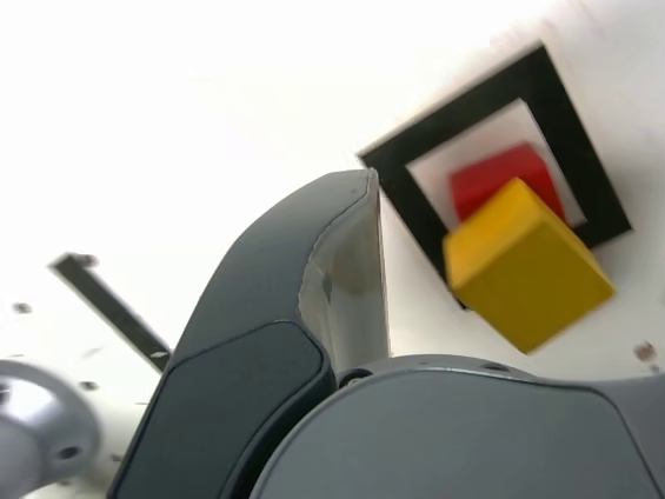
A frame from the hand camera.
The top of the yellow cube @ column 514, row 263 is 7.6cm above the table.
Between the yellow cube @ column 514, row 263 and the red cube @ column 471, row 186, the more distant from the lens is the red cube.
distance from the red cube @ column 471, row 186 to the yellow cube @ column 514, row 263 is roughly 5.2cm
